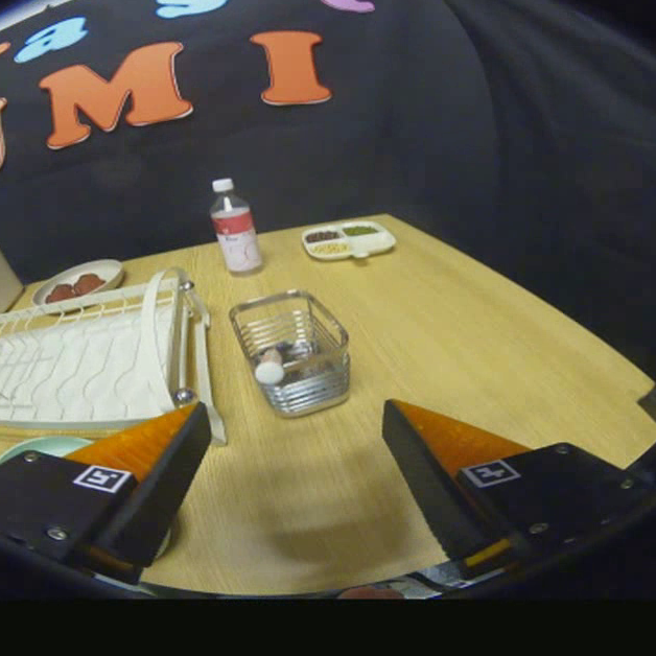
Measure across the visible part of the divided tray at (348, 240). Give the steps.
Real size ~ 16.4 cm
Edges: (303, 244), (394, 237)
Size in the image = sqrt((394 - 303)**2 + (244 - 237)**2) = 91 px
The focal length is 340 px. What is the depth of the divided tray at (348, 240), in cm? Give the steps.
Depth = focal length * real size / size in the image = 340 * 16.4 / 91 = 61.3 cm
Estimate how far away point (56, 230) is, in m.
0.677
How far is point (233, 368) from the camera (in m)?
0.360
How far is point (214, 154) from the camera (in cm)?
65.2
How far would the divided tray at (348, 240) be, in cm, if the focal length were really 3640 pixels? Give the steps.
Depth = focal length * real size / size in the image = 3640 * 16.4 / 91 = 656.0 cm
